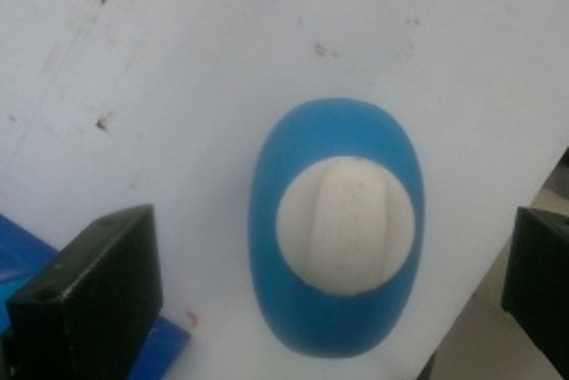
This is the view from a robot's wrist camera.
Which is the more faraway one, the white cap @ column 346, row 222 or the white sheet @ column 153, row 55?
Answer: white sheet
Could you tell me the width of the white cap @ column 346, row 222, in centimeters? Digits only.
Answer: 3.2
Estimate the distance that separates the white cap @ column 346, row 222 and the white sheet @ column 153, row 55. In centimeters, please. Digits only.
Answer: 23.6
